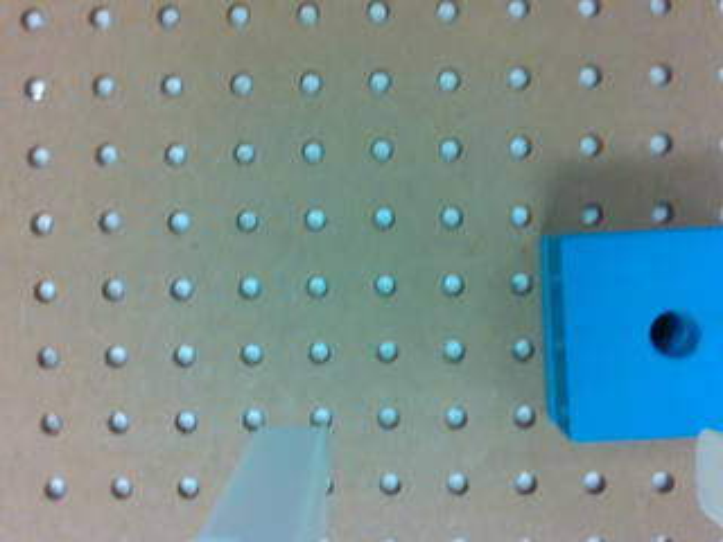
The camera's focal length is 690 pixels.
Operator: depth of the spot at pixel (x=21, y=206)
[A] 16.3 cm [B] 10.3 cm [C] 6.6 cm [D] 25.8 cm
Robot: D
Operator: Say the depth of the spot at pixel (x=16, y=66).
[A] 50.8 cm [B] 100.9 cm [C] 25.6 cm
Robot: C
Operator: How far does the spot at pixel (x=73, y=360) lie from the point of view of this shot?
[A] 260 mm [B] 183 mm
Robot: A
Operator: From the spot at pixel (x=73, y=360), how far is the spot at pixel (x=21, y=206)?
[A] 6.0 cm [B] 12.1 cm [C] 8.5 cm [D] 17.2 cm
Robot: A
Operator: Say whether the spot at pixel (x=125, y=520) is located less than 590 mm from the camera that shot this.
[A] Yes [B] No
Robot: A
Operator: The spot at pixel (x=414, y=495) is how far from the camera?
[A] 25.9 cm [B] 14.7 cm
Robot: A
